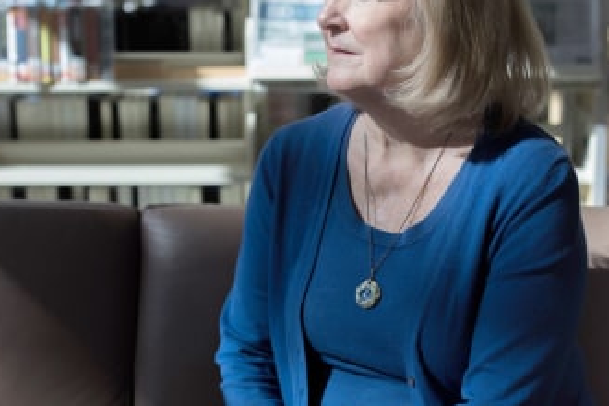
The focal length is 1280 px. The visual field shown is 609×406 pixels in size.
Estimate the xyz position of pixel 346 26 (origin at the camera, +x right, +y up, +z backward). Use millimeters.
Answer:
(53, 222, -1629)

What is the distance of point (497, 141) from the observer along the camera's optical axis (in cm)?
165

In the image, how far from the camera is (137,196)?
443cm

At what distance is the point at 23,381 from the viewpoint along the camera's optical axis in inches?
80.9

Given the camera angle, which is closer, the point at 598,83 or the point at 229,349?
the point at 229,349

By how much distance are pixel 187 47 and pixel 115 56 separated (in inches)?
9.8

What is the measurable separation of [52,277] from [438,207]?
746 mm

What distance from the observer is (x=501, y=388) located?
1530 mm

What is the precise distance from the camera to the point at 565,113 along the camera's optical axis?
420 centimetres

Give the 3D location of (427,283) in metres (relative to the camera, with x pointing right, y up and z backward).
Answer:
(0.15, -0.10, -1.59)

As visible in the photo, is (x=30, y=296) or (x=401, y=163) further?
(x=30, y=296)

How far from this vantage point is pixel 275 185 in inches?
70.2

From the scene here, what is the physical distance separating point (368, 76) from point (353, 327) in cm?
32

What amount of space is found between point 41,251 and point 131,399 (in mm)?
282

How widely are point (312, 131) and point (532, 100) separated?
319 mm

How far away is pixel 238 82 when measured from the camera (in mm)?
4091

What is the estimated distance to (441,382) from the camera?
1609 mm

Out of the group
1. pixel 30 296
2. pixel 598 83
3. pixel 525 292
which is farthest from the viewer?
pixel 598 83

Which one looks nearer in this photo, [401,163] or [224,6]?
[401,163]

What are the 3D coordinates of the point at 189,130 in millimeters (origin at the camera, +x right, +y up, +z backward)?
(-394, 248, -4397)

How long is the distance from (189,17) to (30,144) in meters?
0.69

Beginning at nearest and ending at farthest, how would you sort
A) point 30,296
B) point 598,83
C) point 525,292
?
point 525,292
point 30,296
point 598,83

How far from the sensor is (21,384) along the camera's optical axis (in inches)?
80.8
